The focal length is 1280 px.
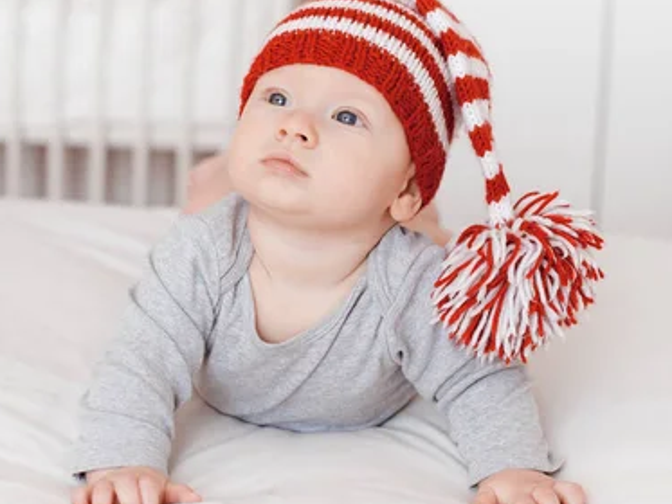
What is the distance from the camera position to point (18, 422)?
1036 mm

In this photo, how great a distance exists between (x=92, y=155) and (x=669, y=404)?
1.75 m

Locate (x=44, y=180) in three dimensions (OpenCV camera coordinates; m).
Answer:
(-0.71, -0.17, 3.10)

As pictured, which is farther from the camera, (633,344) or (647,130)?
(647,130)

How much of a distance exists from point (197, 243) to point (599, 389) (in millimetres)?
370

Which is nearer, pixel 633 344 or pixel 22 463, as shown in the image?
pixel 22 463

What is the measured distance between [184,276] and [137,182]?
1568mm

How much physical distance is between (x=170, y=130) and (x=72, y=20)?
0.29 m

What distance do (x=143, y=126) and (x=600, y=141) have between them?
0.92 metres

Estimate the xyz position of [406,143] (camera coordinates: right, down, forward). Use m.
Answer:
(0.06, -0.09, 1.03)

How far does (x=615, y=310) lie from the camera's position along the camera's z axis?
50.8 inches

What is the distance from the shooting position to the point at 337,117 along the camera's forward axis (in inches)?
39.9

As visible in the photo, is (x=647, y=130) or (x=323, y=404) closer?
(x=323, y=404)

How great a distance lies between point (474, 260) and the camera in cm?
98

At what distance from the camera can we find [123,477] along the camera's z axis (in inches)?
35.2

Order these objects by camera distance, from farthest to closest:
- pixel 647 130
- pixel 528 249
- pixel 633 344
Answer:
1. pixel 647 130
2. pixel 633 344
3. pixel 528 249

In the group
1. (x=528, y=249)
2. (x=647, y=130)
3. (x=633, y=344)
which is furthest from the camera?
(x=647, y=130)

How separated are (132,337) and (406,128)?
280mm

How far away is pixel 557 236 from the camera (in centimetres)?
99

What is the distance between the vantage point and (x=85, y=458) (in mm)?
939

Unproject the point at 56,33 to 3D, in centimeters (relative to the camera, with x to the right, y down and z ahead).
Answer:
(-55, -43, 252)

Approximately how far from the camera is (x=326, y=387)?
3.52 feet

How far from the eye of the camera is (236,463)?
1.01 m
